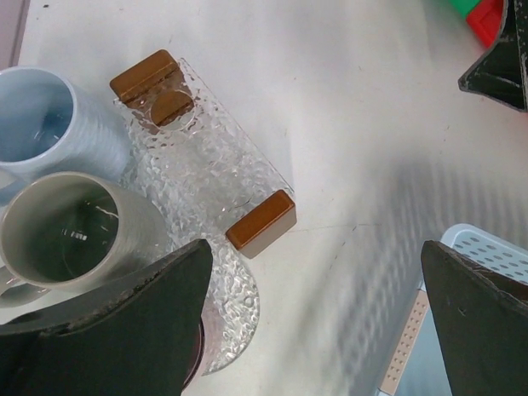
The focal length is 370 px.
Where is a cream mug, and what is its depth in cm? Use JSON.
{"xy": [82, 230], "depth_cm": 35.4}
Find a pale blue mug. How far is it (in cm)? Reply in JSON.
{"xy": [39, 131], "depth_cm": 36.1}
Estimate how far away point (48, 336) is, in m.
0.061
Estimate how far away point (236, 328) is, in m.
0.346
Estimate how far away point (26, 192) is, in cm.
27.7
